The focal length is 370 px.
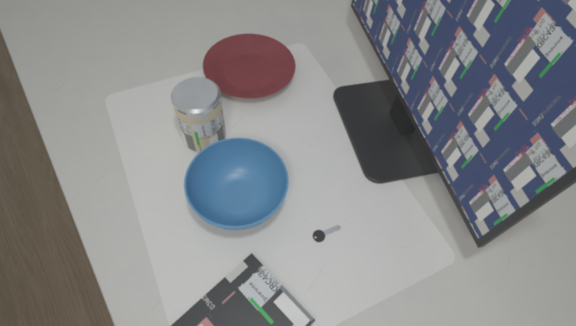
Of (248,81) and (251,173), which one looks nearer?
(251,173)

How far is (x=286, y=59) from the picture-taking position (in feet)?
2.445

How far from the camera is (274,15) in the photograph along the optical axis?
0.848 meters

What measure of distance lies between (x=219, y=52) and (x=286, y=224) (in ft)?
1.268

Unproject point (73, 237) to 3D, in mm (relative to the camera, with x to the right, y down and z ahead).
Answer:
(-789, 276, 1370)

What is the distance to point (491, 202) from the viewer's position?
45.1 cm

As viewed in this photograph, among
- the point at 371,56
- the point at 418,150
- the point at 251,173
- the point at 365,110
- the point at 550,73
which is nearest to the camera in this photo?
the point at 550,73

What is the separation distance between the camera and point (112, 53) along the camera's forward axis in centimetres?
75.1

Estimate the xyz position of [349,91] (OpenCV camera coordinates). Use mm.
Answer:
(118, -138, 717)

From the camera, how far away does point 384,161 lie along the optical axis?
63.4 cm

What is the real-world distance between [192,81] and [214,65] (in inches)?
6.77

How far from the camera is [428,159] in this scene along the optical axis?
25.25 inches

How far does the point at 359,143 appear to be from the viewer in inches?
25.66

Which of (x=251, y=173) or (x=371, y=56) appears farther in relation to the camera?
(x=371, y=56)

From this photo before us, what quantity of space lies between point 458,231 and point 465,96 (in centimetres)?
23.1

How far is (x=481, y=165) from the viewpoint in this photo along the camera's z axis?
45.8cm

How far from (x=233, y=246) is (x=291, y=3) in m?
0.602

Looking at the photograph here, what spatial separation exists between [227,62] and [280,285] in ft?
1.489

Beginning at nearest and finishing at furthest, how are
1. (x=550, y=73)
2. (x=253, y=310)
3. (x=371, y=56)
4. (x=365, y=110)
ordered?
(x=550, y=73) < (x=253, y=310) < (x=365, y=110) < (x=371, y=56)

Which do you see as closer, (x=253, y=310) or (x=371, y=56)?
(x=253, y=310)

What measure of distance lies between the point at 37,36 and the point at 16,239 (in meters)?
0.928

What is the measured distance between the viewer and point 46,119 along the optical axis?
655 millimetres

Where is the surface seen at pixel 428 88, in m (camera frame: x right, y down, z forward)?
(0.204, -0.109, 0.539)
